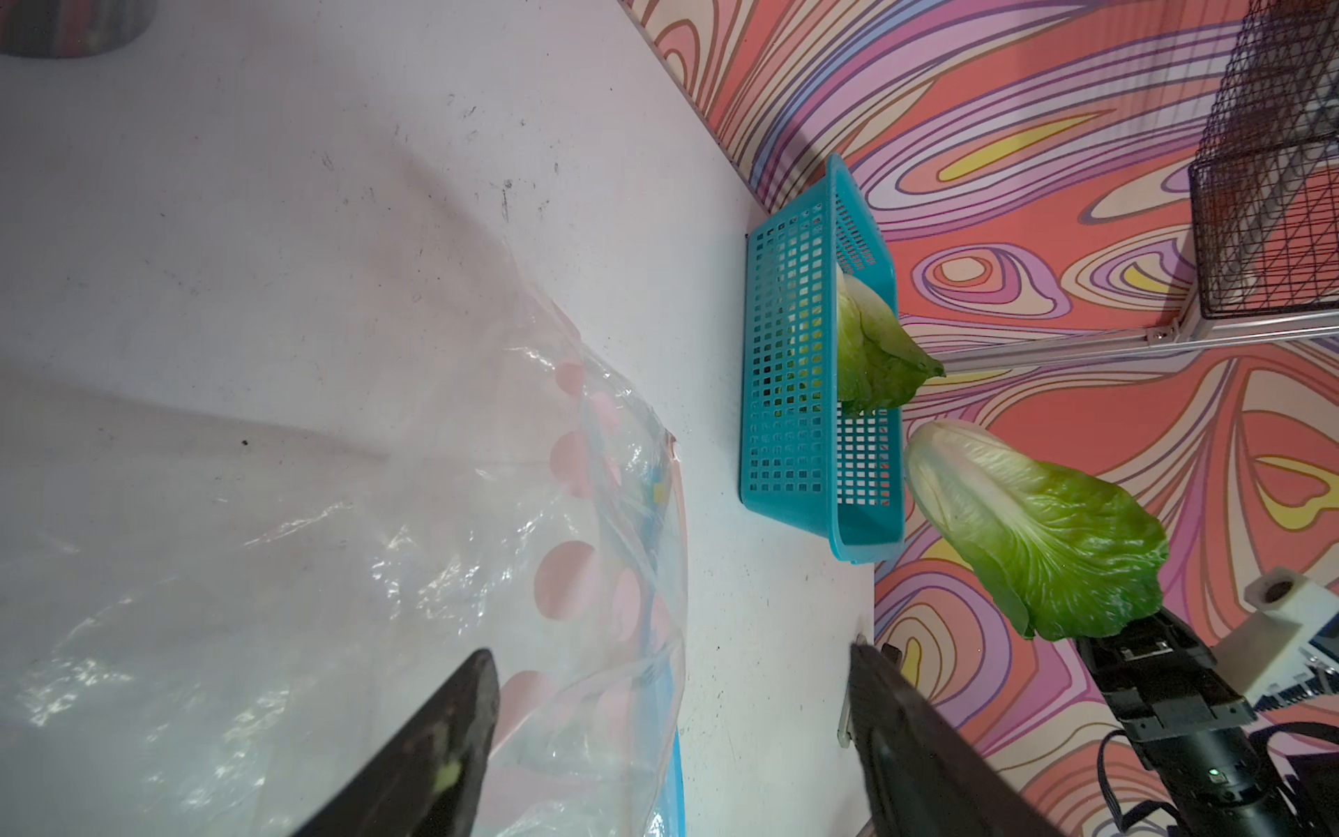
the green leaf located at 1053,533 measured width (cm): 11
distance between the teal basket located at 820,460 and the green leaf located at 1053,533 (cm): 17
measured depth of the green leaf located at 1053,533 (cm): 35
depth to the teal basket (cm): 39
